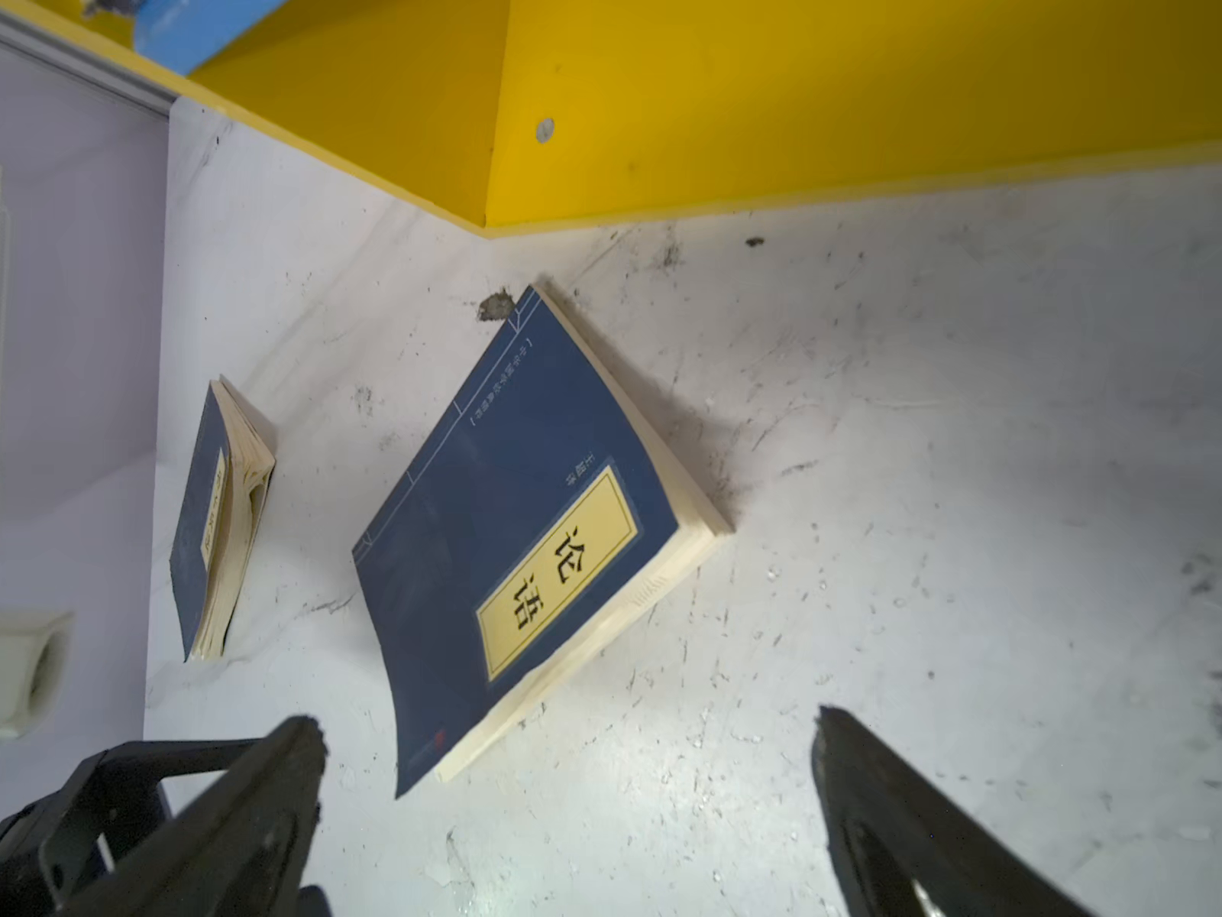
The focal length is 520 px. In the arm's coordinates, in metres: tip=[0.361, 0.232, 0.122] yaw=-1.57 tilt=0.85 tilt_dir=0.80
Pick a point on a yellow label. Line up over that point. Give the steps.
Yellow label: at (591, 533)
Going straight down, the gripper lands at: (747, 622)
Offset right in the image: about -0.046 m
Offset up in the image: about 0.028 m
Image right, in the arm's axes = (cos(yaw), sin(yaw)) = (cos(-1.57), sin(-1.57)) = (0.001, -1.000)
Image up, in the arm's axes = (-sin(yaw), cos(yaw)) = (1.000, 0.001)
Move = offset right * image right + offset up * image up = -0.046 * (0.001, -1.000) + 0.028 * (1.000, 0.001) = (0.028, 0.046) m
New position = tip + move = (0.361, 0.232) + (0.028, 0.046) = (0.389, 0.278) m
Length of the move = sqrt(0.028^2 + 0.046^2) = 0.054 m
Lined up before the move (within 0.02 m)? 0.054 >= 0.02, so no
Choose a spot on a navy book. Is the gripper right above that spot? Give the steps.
Navy book: at (545, 517)
Going straight down, the gripper lands at: (747, 622)
Offset right in the image: about -0.072 m
Offset up in the image: about 0.032 m
Image right, in the arm's axes = (cos(yaw), sin(yaw)) = (cos(-1.57), sin(-1.57)) = (0.001, -1.000)
Image up, in the arm's axes = (-sin(yaw), cos(yaw)) = (1.000, 0.001)
Move = offset right * image right + offset up * image up = -0.072 * (0.001, -1.000) + 0.032 * (1.000, 0.001) = (0.032, 0.072) m
New position = tip + move = (0.361, 0.232) + (0.032, 0.072) = (0.393, 0.304) m
Length of the move = sqrt(0.032^2 + 0.072^2) = 0.079 m
Lined up (within 0.02 m)? 0.079 >= 0.02, so no
